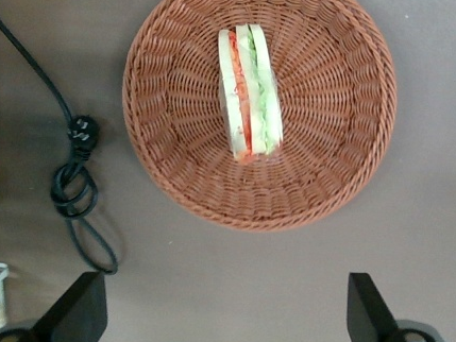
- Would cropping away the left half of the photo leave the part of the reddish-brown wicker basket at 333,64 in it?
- yes
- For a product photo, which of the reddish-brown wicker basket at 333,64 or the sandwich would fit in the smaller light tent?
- the sandwich
